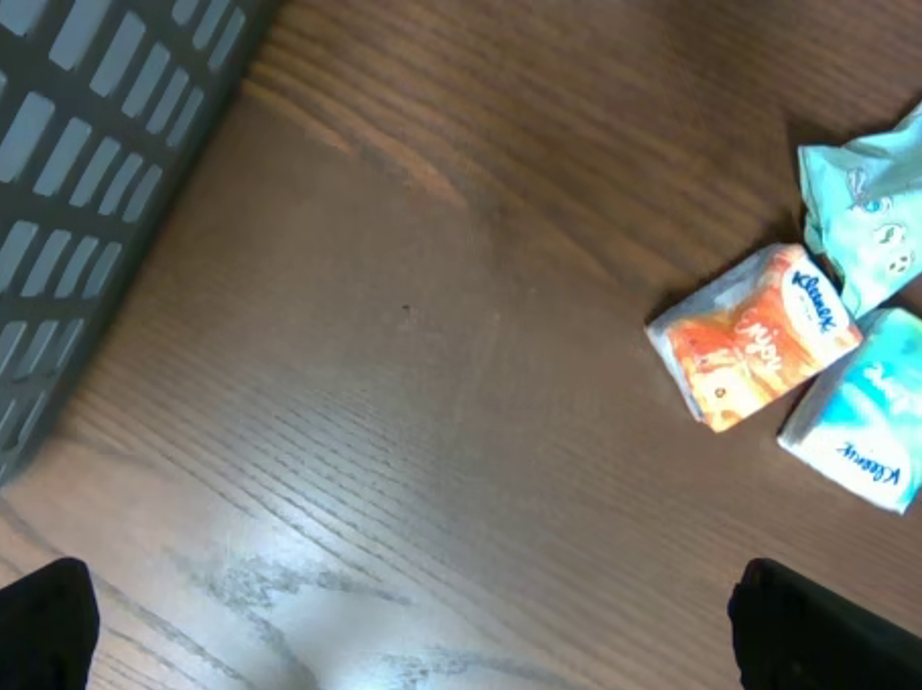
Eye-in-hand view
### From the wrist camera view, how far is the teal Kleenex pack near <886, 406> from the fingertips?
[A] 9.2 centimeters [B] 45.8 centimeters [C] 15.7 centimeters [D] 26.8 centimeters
[D]

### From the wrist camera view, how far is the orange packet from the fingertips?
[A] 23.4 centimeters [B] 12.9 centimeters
[A]

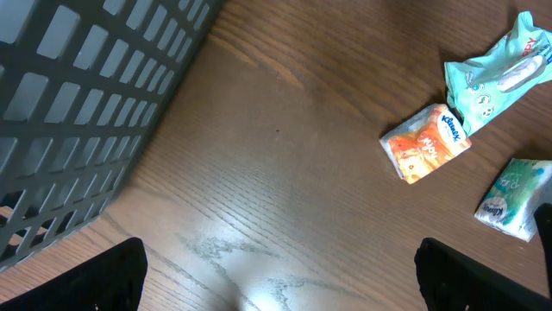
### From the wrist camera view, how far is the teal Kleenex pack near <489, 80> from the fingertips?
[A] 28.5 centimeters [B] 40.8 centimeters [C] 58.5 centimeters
[A]

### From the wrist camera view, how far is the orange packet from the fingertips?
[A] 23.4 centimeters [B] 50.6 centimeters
[A]

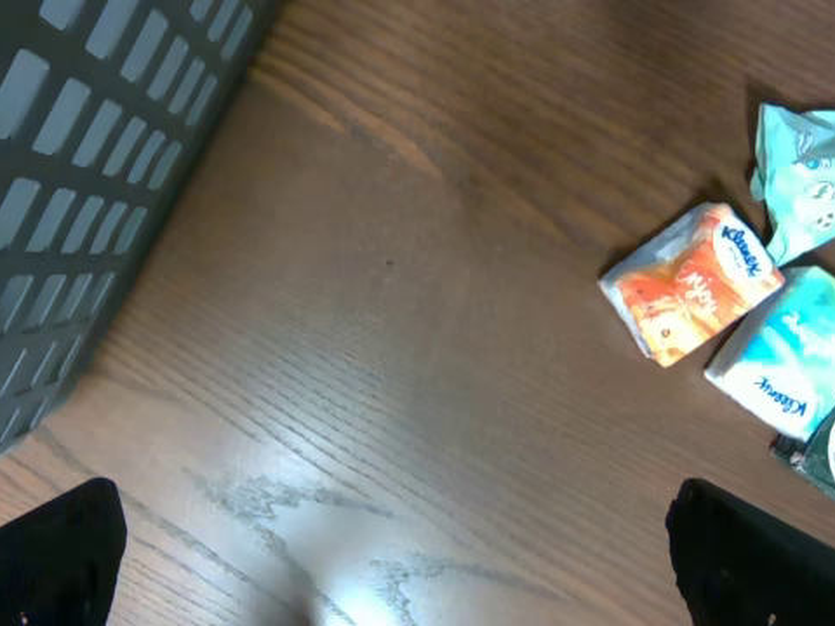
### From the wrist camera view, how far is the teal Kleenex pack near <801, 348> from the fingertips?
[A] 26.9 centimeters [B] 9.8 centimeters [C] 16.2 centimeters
[A]

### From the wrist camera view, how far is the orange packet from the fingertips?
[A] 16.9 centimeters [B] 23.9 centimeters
[B]

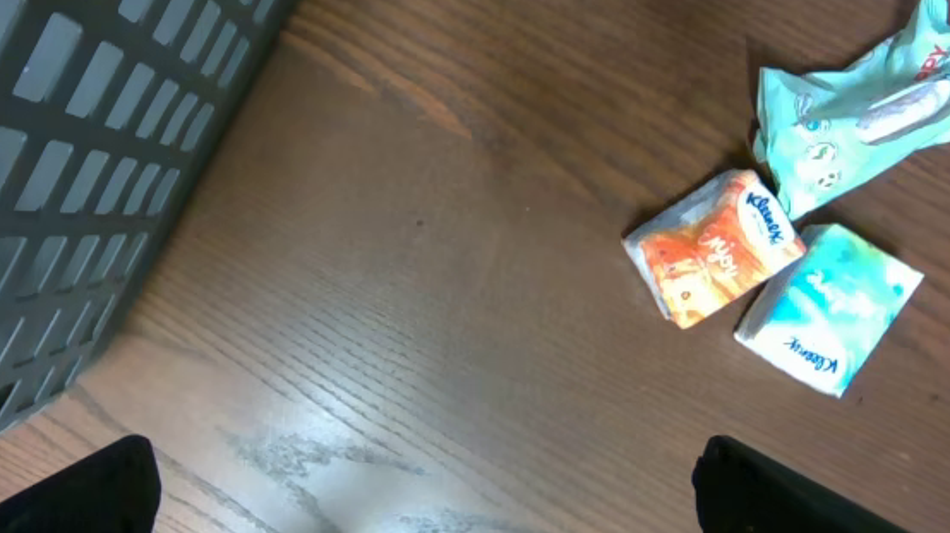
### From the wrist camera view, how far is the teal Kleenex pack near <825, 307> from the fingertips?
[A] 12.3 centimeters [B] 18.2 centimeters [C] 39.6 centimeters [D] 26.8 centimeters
[D]

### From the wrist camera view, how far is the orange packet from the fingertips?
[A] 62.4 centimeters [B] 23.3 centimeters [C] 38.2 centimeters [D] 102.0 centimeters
[B]

